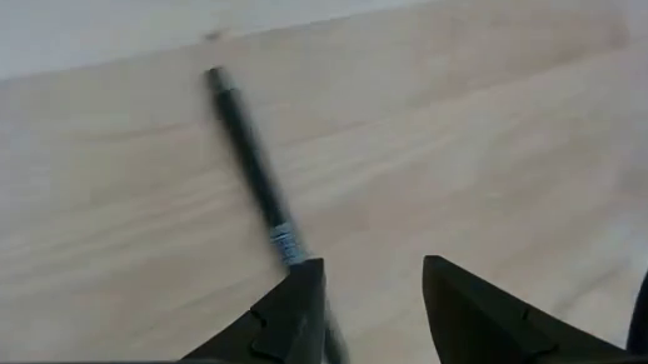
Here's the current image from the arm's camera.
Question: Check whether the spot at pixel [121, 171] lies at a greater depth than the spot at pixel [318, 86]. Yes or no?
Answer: No.

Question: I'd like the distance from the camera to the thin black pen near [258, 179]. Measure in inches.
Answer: Approx. 6.6 in.

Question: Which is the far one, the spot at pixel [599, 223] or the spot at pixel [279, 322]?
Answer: The spot at pixel [599, 223].

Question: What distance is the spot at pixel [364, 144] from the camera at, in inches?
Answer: Approx. 7.5 in.

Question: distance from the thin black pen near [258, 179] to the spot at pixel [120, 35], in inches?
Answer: Approx. 2.8 in.

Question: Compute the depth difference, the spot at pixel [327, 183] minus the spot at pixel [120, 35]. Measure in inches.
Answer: Approx. 1.4 in.

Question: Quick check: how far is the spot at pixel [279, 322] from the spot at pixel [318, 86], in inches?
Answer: Approx. 5.1 in.

